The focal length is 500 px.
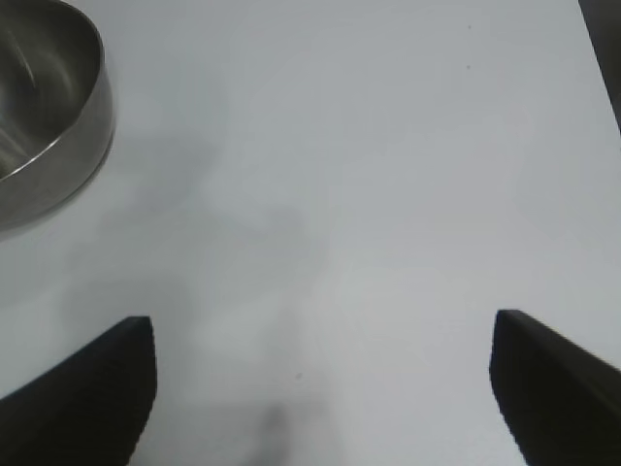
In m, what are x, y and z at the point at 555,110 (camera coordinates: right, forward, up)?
(0.206, 0.427, 0.095)

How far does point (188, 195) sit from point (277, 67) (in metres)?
0.154

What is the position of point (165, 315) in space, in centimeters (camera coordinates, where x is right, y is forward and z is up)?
(-10.0, 33.6, -6.2)

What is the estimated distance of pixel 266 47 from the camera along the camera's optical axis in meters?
0.471

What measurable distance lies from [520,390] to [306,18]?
0.456m

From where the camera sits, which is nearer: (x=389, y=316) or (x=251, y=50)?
(x=389, y=316)

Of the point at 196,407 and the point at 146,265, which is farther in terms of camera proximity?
the point at 146,265

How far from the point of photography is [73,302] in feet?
1.121

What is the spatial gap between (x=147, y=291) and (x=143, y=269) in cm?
1.8

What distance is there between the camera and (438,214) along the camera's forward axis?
1.233 ft

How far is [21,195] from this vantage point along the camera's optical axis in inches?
12.79

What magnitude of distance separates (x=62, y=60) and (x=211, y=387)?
0.303 m

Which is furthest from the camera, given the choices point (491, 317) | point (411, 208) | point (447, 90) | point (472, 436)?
point (447, 90)

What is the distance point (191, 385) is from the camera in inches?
12.24

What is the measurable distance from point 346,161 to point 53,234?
0.228 meters

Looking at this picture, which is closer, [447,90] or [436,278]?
[436,278]

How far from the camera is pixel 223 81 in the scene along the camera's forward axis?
0.449m

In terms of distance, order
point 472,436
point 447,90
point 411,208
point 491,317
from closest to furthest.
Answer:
point 472,436 < point 491,317 < point 411,208 < point 447,90

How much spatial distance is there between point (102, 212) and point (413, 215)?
0.774ft

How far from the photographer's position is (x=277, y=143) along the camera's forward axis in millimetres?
412

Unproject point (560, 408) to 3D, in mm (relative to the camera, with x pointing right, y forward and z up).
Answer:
(45, 92, -34)

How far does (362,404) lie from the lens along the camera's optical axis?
0.304 metres

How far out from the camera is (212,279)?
35.0 centimetres
